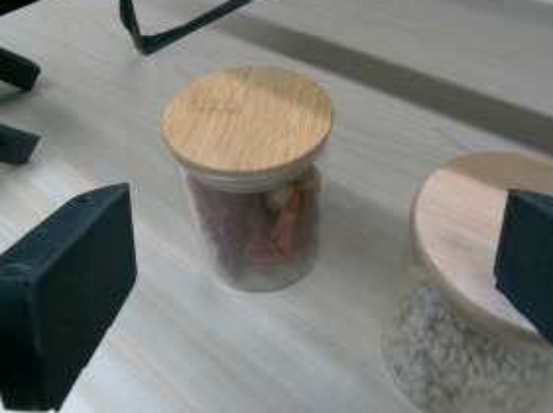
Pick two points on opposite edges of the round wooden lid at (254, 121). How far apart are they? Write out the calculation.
True span ≈ 6.4 cm
Endpoints: (164, 121), (331, 121)
Span in pixels = 331 - 164 = 167 px
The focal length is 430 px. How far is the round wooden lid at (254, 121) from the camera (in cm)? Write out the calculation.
Distance from the camera = focal length × true span / span in pixels = 430 × 6.4 / 167 = 16.5 cm
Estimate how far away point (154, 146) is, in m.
0.288
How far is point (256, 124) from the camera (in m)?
0.162
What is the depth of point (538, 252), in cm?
8.1
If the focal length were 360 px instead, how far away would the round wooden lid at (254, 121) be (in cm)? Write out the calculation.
Distance from the camera = focal length × true span / span in pixels = 360 × 6.4 / 167 = 13.8 cm
